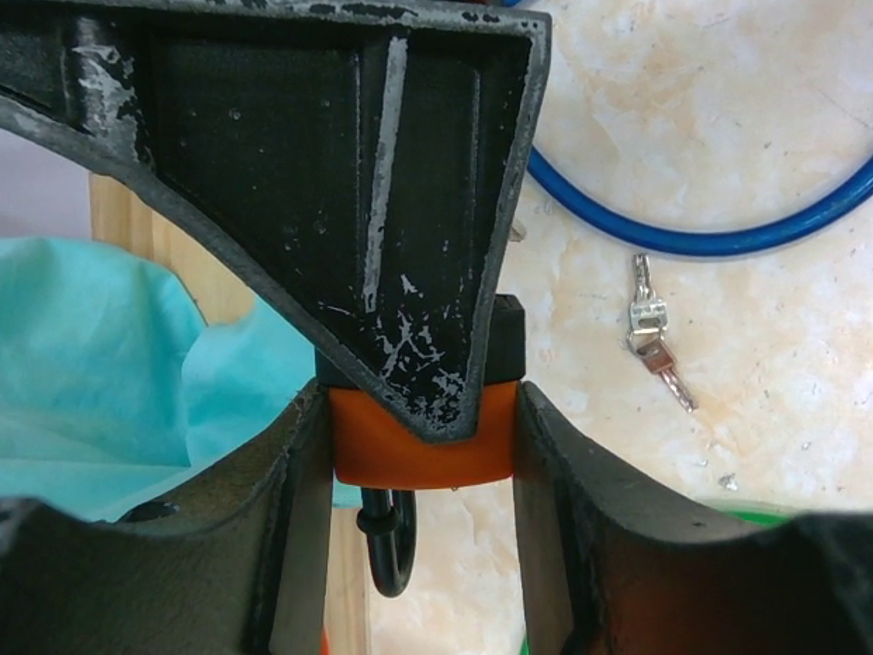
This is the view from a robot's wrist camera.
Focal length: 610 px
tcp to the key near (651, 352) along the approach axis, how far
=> 10.7 cm
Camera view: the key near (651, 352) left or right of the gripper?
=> right
